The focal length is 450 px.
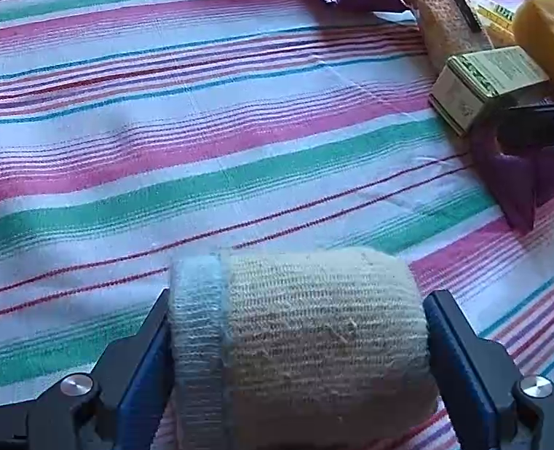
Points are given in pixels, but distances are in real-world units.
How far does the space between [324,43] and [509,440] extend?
216 mm

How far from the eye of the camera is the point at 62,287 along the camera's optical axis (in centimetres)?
13.5

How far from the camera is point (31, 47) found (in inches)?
7.22

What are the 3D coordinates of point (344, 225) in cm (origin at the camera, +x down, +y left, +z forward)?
(0.0, -2.6, 17.4)

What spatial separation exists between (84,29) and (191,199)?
0.115 m

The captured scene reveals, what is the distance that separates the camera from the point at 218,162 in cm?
17.6

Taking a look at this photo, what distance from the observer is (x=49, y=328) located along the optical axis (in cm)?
12.8

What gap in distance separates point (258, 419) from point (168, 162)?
0.107 metres

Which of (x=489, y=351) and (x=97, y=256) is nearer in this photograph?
(x=489, y=351)

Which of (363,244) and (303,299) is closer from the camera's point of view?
(303,299)

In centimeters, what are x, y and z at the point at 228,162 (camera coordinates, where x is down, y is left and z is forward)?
(-2.5, 2.0, 17.7)

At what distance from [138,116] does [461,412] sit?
0.159m

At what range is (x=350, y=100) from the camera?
21.1 centimetres

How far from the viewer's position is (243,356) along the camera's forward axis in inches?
3.84

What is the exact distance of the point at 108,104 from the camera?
0.581 ft

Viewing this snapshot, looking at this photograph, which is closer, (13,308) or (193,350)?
(193,350)

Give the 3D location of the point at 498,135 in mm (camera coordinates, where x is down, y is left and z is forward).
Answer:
(-42, -107, 196)

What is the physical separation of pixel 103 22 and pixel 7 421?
0.197 metres

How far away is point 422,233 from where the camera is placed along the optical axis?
0.589 ft

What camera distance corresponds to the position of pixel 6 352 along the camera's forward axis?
0.395 ft

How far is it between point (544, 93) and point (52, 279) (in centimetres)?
26.1

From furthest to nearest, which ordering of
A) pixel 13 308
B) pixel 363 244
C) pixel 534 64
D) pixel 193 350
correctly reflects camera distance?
pixel 534 64, pixel 363 244, pixel 13 308, pixel 193 350

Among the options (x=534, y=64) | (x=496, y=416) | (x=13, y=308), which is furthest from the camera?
(x=534, y=64)
